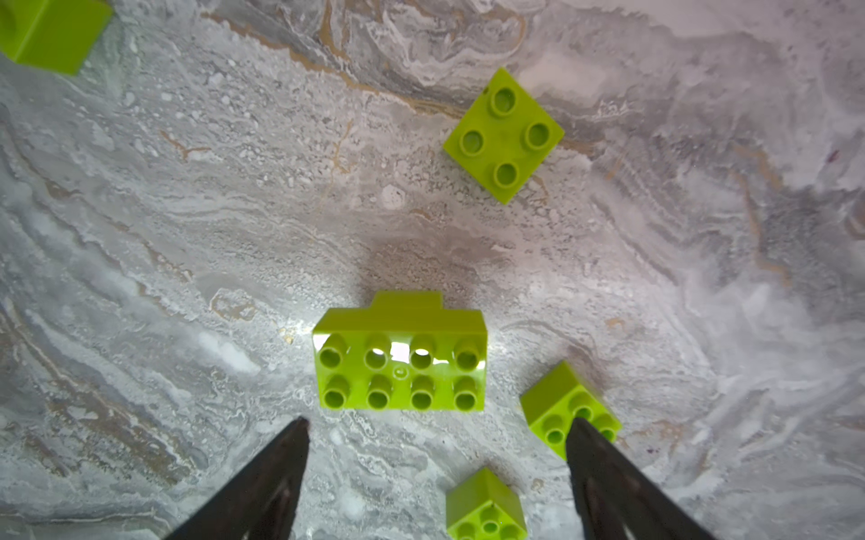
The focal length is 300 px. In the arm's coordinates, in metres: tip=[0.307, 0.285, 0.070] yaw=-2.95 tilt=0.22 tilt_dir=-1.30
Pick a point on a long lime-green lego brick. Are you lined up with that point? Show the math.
Long lime-green lego brick: at (401, 353)
Where the gripper would land: (435, 397)
Gap right in the image ≈ -0.012 m
Gap up in the image ≈ 0.016 m
Image right, in the arm's axes = (cos(yaw), sin(yaw)) = (cos(-2.95), sin(-2.95)) = (-0.982, -0.190)
Image up, in the arm's axes = (-sin(yaw), cos(yaw)) = (0.190, -0.982)
Move = gap right * image right + gap up * image up = -0.012 * (-0.982, -0.190) + 0.016 * (0.190, -0.982) = (0.015, -0.013) m
Goal = tip + move = (0.307, 0.285) + (0.015, -0.013) = (0.322, 0.272) m
Length of the move = sqrt(0.015^2 + (-0.013)^2) = 0.01985 m
Lined up (within 0.02 m)? 0.01985 < 0.02, so yes
